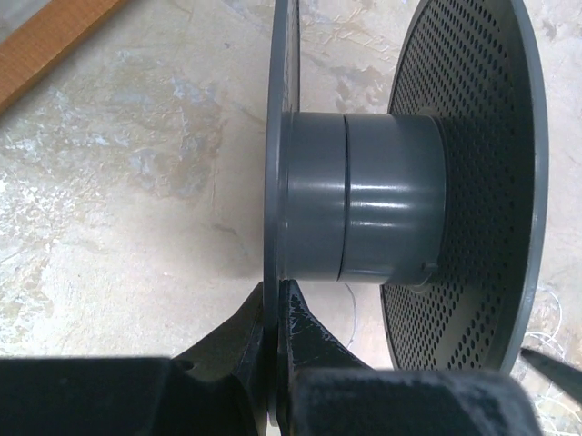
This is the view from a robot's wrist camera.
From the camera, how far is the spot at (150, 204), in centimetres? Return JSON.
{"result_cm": 25.1}
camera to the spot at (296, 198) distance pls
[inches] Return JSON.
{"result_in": 5.3}
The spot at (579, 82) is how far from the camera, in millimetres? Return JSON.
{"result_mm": 410}
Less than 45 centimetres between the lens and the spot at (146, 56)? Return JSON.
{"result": true}
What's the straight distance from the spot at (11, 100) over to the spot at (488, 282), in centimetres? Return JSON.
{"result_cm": 23.3}
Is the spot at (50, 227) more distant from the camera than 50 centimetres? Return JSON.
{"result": false}
